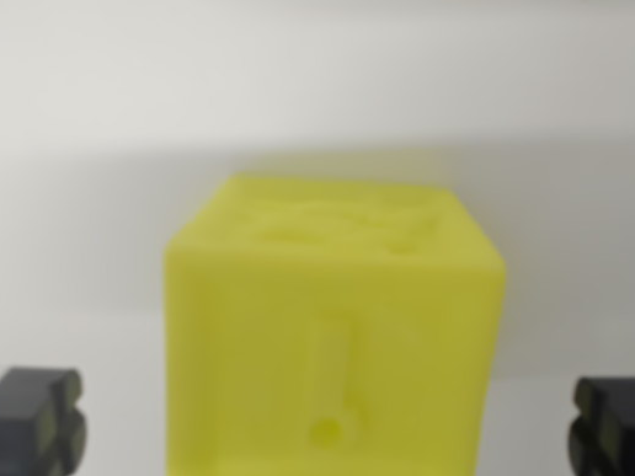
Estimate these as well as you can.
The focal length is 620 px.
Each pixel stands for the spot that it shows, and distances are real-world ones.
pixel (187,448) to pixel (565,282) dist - 10 cm
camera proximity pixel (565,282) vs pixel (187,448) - Pixel (187,448)
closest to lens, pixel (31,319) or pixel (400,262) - Pixel (400,262)
